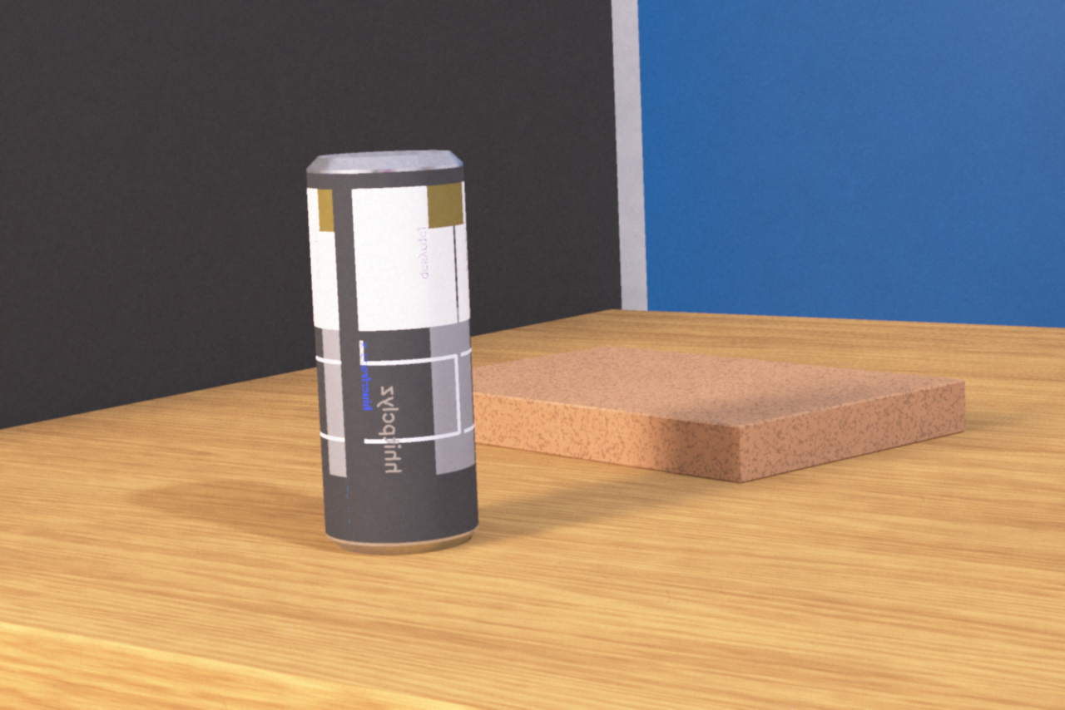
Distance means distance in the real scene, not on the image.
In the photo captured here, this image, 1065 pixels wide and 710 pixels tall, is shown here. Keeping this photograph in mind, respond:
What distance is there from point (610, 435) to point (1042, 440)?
0.180 m

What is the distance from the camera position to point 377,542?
739 millimetres

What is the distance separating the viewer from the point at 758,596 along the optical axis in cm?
66.7

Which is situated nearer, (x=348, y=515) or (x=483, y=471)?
(x=348, y=515)

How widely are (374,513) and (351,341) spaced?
0.191ft

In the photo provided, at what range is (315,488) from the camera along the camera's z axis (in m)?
0.868

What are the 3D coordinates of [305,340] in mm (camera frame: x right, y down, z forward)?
(-125, -8, 1217)

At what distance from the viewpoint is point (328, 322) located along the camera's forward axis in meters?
0.738

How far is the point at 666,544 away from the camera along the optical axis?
74.4 centimetres

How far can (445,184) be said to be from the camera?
733 millimetres

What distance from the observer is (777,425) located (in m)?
0.854

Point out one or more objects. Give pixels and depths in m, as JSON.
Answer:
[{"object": "box", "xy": [706, 411], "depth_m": 0.877}]

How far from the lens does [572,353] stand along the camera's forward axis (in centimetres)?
106.6

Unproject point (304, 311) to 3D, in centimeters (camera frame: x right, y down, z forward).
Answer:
(-12.5, -2.4, 121.5)

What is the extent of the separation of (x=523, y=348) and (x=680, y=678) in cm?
69.6

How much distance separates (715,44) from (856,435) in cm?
150.6

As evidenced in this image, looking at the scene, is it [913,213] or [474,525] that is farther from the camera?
[913,213]

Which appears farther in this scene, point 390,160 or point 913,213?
point 913,213
